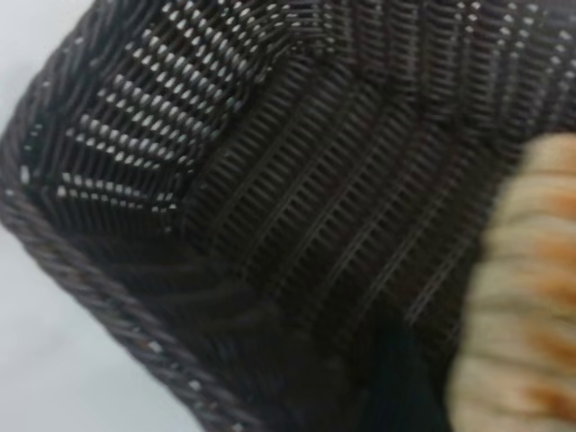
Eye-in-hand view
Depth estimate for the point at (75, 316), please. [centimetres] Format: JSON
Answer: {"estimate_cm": 32.7}
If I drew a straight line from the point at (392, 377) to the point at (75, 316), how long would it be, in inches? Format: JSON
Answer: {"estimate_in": 10.7}
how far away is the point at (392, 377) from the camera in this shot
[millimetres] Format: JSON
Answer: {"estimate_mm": 97}
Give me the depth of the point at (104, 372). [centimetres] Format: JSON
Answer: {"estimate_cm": 31.2}
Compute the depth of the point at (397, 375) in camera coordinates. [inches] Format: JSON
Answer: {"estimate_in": 3.9}
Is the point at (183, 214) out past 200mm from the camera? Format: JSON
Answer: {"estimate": true}
